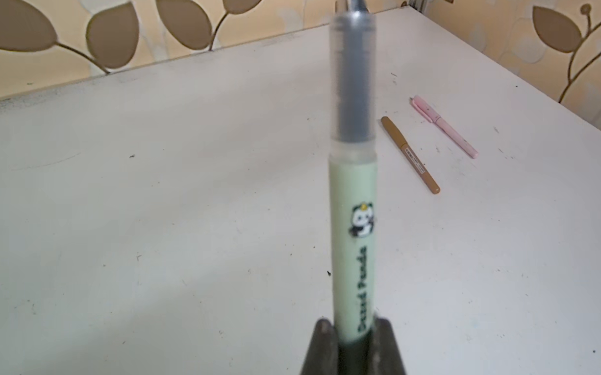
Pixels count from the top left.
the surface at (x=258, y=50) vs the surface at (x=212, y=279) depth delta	24.8 cm
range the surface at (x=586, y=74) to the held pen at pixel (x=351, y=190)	69.5 cm
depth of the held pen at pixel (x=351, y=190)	7.7 cm
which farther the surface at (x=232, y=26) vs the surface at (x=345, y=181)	the surface at (x=232, y=26)
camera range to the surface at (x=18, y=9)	46.6 cm
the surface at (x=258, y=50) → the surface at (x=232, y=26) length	6.7 cm
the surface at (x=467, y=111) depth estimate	49.6 cm
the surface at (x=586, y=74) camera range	50.8 cm
